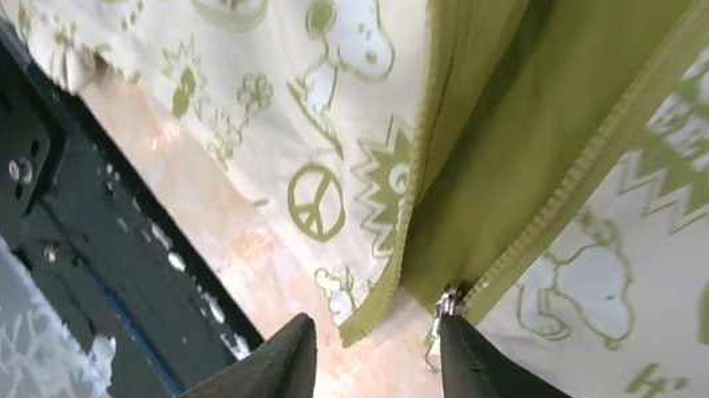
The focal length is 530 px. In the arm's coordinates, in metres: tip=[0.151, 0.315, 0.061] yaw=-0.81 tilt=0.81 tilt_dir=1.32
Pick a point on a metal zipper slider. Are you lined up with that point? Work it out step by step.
Metal zipper slider: at (456, 293)
Where the gripper would land, going straight down: (446, 282)
Gap right in the image ≈ 0.004 m
Gap up in the image ≈ -0.003 m
Image right, in the arm's axes = (cos(yaw), sin(yaw)) = (cos(-0.81), sin(-0.81)) = (0.689, -0.724)
Image up, in the arm's axes = (-sin(yaw), cos(yaw)) = (0.724, 0.689)
Move = gap right × image right + gap up × image up = 0.004 × (0.689, -0.724) + (-0.003) × (0.724, 0.689) = (0.001, -0.005) m
New position = tip + move = (0.151, 0.315) + (0.001, -0.005) = (0.152, 0.310) m
Length of the move = √(0.001² + (-0.005)²) = 0.005 m
Lined up (within 0.02 m)? 0.005 < 0.02, so yes
